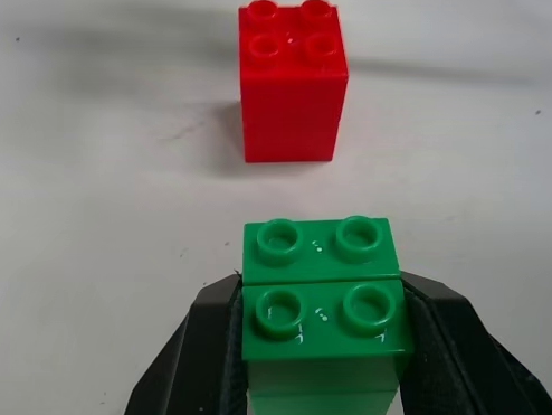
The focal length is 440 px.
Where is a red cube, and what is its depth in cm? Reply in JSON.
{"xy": [292, 54], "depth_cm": 12.2}
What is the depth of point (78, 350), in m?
0.115
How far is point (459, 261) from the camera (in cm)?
12.8
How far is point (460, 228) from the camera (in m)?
0.134
